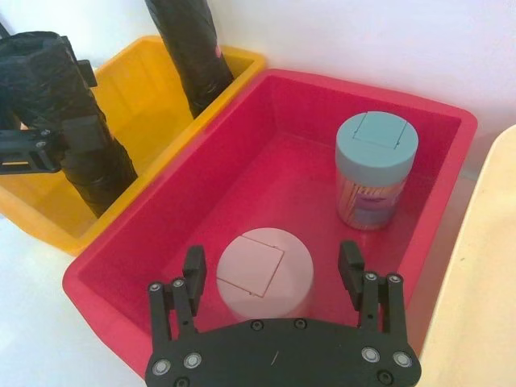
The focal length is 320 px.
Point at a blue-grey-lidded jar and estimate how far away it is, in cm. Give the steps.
Pixel: (376, 164)
Opposite edges: (336, 170), (410, 170)
Apparent span = 410 - 336 = 74 px
Real span ≈ 4.5 cm
Depth = focal length · real span / apparent span = 320 · 4.5 / 74 = 19.5 cm
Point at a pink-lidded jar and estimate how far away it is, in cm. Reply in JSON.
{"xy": [264, 273], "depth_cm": 15.6}
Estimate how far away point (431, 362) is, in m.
0.20
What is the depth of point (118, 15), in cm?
38.4
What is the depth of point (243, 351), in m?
0.10
